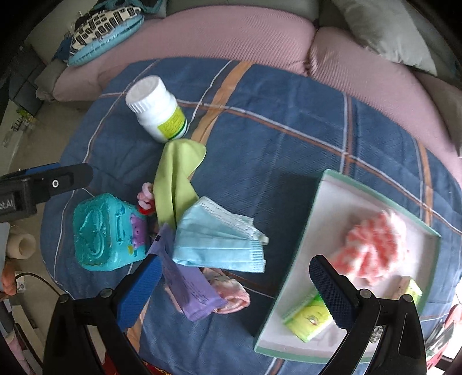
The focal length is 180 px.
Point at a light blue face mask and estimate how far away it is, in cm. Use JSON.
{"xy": [214, 237], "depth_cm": 16.7}
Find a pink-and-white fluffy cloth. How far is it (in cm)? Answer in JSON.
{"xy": [374, 249], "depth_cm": 14.8}
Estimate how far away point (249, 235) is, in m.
0.188
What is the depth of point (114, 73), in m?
0.397
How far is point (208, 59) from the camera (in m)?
0.286
